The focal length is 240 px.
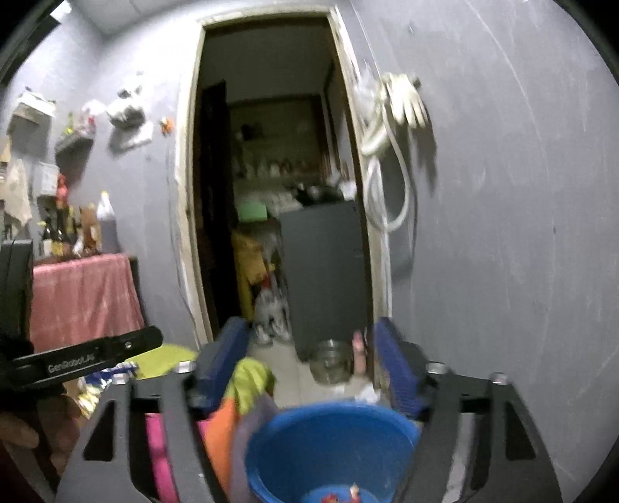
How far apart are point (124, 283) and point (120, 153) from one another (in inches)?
22.10

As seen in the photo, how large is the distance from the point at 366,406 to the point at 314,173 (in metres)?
1.965

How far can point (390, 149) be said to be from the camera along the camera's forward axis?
30.11 inches

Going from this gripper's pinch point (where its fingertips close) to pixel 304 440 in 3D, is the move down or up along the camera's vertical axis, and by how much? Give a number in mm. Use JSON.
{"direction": "down", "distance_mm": 321}

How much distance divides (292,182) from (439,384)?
2113 millimetres

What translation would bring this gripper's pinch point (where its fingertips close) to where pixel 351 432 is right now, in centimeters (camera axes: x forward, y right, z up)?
(23.9, 8.6, -30.5)

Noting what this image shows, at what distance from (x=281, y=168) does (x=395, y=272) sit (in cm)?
156.3

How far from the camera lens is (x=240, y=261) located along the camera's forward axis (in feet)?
5.665

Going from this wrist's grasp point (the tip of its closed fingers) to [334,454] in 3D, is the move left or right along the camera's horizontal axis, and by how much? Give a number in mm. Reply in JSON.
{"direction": "right", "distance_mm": 56}

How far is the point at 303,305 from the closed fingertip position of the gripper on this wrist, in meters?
1.103

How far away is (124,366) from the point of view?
0.309 m

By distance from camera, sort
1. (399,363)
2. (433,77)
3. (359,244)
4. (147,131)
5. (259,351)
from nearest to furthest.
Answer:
(399,363)
(433,77)
(147,131)
(359,244)
(259,351)

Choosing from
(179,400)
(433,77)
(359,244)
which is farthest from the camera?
(359,244)

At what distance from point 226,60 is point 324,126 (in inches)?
41.73

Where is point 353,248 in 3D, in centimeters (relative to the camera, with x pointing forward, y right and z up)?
(123.0, 24.2, 4.9)

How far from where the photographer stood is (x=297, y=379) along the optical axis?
3.643 feet

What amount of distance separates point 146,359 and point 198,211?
2.088ft

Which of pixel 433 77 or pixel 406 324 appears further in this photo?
pixel 406 324

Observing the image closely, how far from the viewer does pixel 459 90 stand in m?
0.387

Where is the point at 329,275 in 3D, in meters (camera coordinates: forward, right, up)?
(1.220, 0.116, -0.089)

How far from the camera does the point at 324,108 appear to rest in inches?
74.33

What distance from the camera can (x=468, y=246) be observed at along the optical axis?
50.6cm

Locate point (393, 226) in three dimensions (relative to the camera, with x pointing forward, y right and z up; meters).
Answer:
(0.750, 0.288, 0.105)

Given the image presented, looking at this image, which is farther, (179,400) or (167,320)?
(167,320)

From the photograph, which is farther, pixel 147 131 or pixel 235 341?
pixel 147 131

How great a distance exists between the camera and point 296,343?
1227mm

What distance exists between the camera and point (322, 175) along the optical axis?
2.044 m
